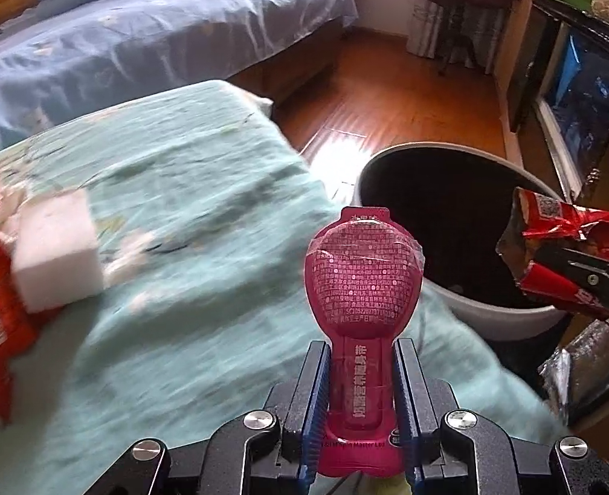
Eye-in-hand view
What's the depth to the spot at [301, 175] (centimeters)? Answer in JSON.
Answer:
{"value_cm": 25.4}
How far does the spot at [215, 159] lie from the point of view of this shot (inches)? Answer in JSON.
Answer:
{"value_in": 10.4}
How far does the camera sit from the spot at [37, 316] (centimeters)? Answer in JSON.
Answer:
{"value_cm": 16.0}
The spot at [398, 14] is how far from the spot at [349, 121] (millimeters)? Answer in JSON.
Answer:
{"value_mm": 1414}
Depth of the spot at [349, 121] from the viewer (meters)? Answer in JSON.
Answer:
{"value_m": 1.329}
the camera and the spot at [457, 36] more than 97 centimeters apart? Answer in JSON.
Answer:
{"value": true}
